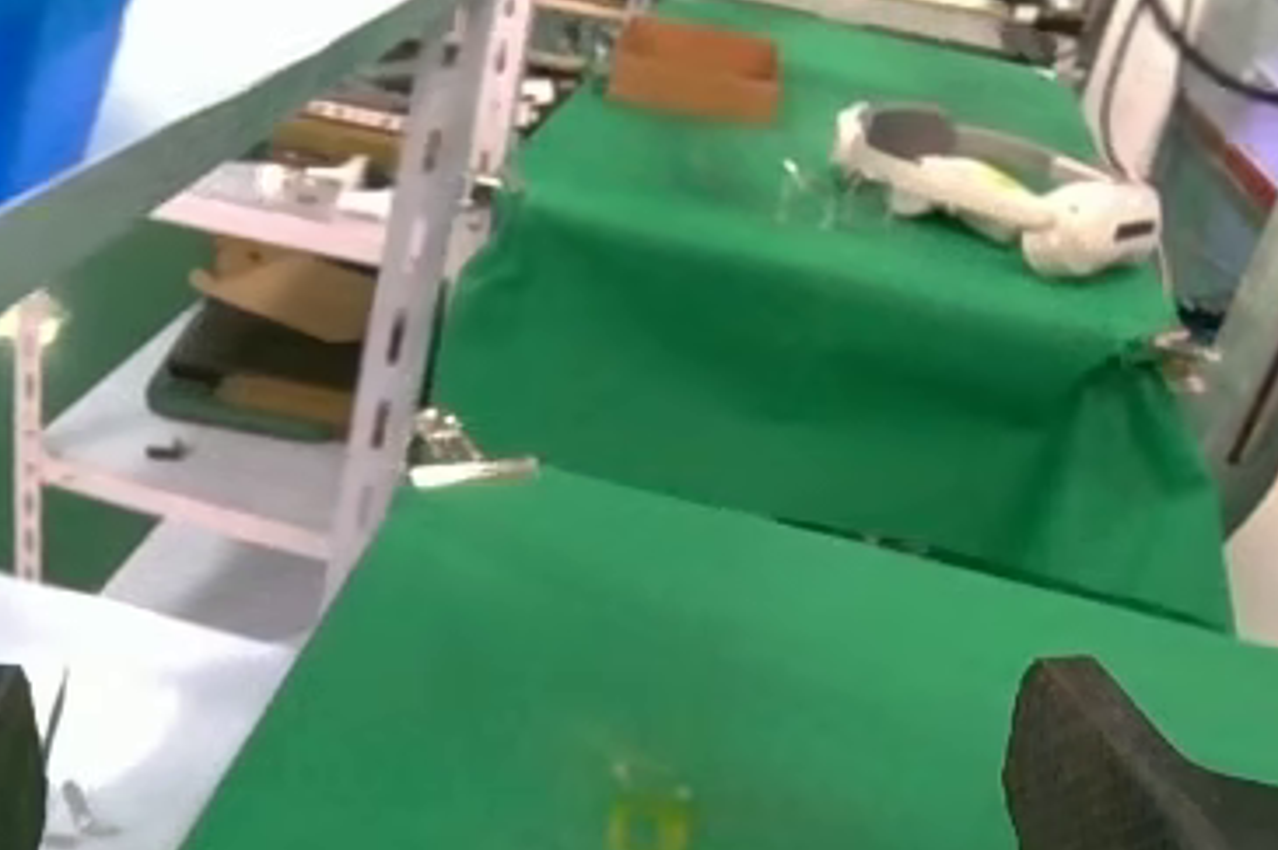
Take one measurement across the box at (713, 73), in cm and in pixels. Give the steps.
True size ≈ 17.4 cm
Edge pixels: (617, 57), (779, 84)
Size in pixels = √((779 − 617)² + (84 − 57)²) = 164 px
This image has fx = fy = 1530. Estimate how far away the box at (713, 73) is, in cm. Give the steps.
Distance from the camera = focal length × true size ÷ size in pixels = 1530 × 17.4 ÷ 164 = 162.3 cm
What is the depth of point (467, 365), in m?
1.407
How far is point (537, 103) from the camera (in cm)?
160.4
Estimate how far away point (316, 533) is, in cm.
169.3
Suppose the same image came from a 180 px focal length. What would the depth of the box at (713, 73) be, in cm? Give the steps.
Distance from the camera = focal length × true size ÷ size in pixels = 180 × 17.4 ÷ 164 = 19.1 cm
